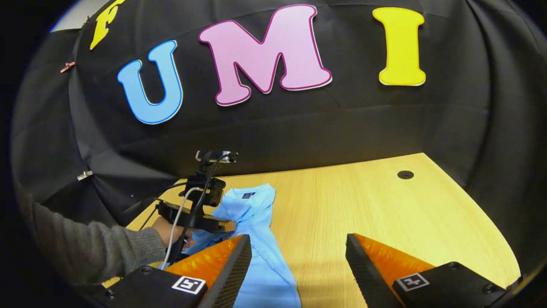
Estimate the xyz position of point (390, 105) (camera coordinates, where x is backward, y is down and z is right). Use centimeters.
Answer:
(-50.0, -17.1, 35.5)

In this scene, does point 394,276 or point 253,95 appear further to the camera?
point 253,95

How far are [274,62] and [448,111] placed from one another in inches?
24.01

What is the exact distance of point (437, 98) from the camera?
1.428 ft

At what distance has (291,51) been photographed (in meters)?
0.476

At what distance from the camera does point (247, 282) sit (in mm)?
281

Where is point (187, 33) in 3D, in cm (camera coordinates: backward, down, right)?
(-47.3, -44.1, -29.9)

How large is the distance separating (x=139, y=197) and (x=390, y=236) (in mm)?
1064

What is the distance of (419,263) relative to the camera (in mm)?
71

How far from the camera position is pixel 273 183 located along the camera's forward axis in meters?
0.651

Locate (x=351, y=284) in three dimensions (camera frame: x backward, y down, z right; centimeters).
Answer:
(-22.8, 24.4, 11.9)

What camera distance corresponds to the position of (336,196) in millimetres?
485

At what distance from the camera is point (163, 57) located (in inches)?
20.55

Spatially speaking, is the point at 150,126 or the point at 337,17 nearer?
the point at 337,17

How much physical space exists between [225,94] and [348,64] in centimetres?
38.6

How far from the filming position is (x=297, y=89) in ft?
1.753

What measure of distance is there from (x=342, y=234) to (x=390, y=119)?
425mm

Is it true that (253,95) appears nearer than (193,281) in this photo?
No

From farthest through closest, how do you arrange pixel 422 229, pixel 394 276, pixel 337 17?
pixel 337 17 → pixel 422 229 → pixel 394 276

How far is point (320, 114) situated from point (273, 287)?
0.526m

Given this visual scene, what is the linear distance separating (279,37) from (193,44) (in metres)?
0.283

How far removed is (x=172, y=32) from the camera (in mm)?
471

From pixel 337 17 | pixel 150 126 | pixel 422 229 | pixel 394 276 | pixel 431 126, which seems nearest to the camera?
pixel 394 276
